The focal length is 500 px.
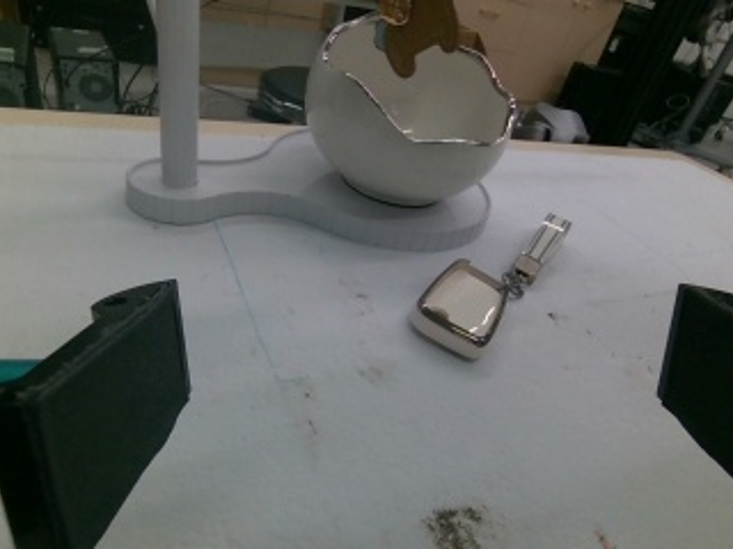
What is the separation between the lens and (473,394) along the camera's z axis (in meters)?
0.225

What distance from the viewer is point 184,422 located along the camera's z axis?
0.596 ft

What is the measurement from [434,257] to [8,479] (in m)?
0.275

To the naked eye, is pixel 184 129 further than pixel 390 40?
Yes

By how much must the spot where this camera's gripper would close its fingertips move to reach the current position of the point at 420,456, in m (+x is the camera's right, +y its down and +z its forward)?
(0.010, 0.063, 0.078)

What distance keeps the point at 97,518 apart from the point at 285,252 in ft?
0.739

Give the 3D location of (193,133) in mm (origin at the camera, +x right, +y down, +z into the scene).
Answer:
(-97, -79, 281)

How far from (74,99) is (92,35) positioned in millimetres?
278

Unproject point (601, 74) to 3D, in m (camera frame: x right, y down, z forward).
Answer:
(1.485, -1.268, 3.107)

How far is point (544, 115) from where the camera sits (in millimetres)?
2444

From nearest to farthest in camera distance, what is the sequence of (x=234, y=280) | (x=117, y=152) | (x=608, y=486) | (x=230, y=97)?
(x=608, y=486)
(x=234, y=280)
(x=117, y=152)
(x=230, y=97)

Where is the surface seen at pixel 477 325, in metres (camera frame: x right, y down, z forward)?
(0.055, 0.025, 0.244)

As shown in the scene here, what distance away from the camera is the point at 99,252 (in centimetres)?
24.9

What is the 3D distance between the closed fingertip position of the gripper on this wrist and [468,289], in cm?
16.2

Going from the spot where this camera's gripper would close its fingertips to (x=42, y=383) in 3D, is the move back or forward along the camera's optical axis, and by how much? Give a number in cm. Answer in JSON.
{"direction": "back", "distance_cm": 5.8}

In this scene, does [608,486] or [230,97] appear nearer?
[608,486]

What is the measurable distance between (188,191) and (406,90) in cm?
17.6

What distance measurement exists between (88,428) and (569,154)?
0.605 meters

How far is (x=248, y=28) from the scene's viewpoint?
71.25 inches

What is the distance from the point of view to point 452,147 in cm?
28.3

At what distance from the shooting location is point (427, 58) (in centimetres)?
35.2

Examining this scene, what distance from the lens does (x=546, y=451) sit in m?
0.206

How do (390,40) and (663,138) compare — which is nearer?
(390,40)

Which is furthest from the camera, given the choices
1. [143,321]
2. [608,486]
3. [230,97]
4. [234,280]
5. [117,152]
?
[230,97]

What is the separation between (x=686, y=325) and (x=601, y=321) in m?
0.230

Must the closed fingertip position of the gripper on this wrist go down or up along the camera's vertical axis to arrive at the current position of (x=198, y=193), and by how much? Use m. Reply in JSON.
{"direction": "up", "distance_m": 0.054}

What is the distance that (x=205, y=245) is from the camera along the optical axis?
0.273 m
